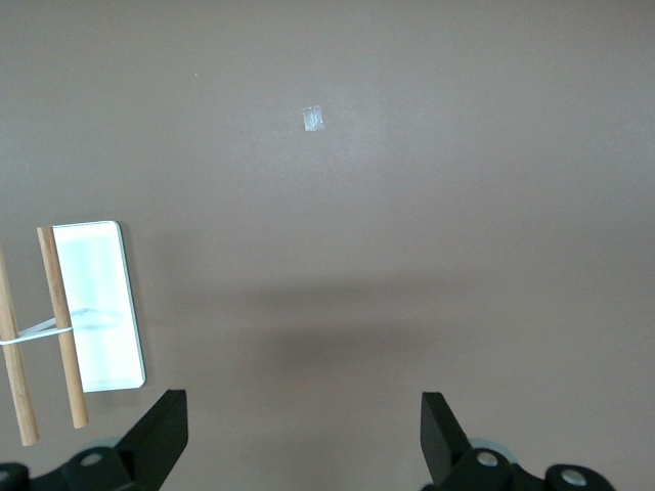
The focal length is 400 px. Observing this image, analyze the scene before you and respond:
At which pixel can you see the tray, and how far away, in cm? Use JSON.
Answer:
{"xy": [98, 308], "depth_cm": 55.7}

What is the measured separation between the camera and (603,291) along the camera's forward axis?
0.540 m

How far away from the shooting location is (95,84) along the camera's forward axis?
518 millimetres

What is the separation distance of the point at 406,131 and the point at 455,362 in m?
0.326

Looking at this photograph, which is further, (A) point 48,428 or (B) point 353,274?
(A) point 48,428

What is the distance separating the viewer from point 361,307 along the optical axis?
551 millimetres

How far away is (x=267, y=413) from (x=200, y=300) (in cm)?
19.3

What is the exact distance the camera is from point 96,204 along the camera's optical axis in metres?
0.540

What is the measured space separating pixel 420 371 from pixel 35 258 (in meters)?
0.566

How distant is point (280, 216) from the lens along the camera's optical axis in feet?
1.759

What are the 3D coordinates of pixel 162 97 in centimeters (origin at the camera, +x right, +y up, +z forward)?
(-22.2, 20.0, 51.8)

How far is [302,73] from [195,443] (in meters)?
0.547

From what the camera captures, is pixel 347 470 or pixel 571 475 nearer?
pixel 571 475

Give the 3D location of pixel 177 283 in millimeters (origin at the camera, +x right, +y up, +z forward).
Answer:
(-214, -47, 553)

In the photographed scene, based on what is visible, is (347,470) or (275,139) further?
(347,470)

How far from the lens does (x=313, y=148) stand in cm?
52.3

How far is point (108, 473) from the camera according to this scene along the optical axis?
98mm

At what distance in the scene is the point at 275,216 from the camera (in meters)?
0.536
